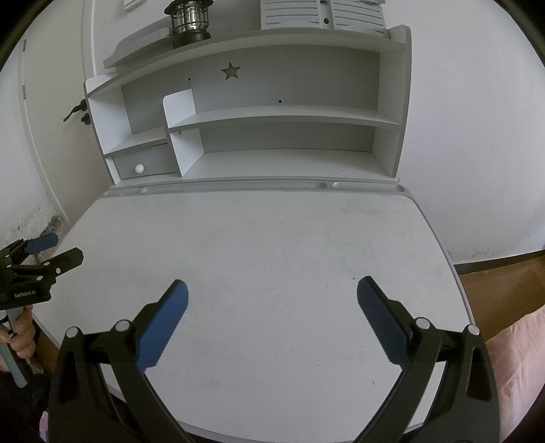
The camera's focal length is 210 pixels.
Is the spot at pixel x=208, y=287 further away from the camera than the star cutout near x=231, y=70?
no
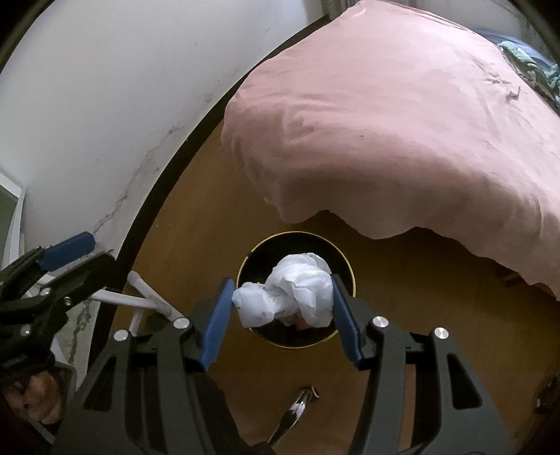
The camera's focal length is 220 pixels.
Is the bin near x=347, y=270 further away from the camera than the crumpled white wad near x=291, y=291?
yes
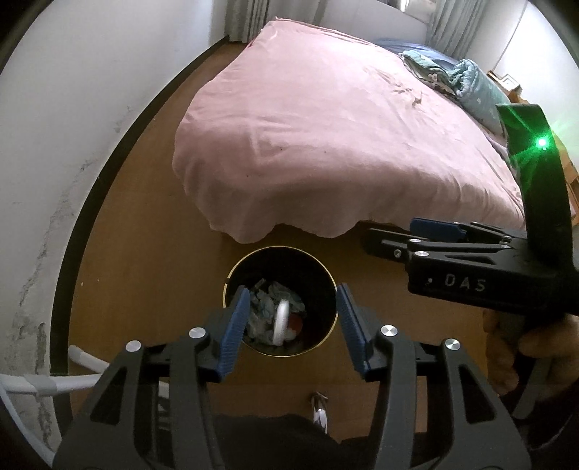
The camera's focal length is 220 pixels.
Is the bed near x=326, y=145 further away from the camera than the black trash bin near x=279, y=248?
no
